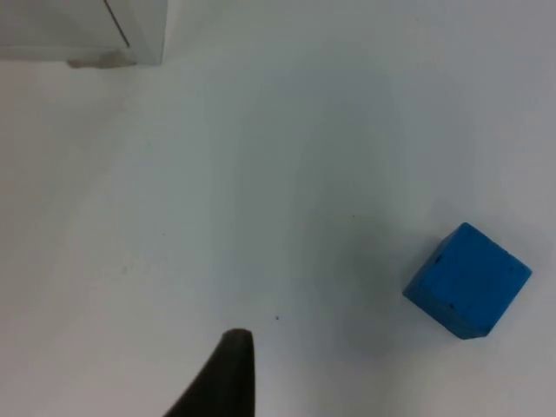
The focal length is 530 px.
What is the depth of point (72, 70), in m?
0.414
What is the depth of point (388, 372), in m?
0.347
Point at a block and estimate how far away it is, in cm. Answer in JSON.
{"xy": [466, 279], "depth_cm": 31.0}
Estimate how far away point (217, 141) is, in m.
0.395
